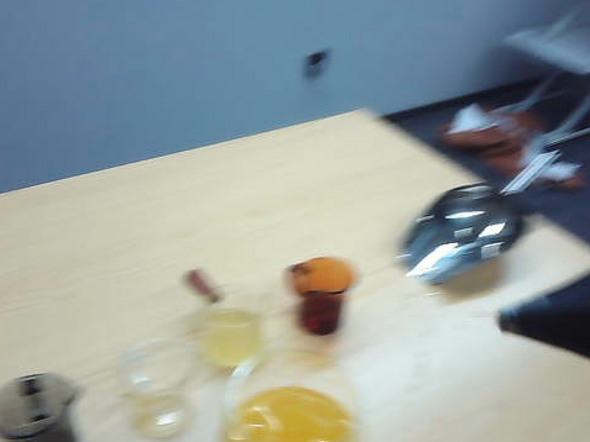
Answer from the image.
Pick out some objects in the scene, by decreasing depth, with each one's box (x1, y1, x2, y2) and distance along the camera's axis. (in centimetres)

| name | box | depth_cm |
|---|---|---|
| small glass cup | [288, 257, 355, 336] | 55.9 |
| dark liquid cup | [299, 293, 343, 335] | 55.8 |
| small glass cup | [199, 286, 262, 368] | 52.1 |
| small glass cup | [119, 340, 195, 438] | 52.0 |

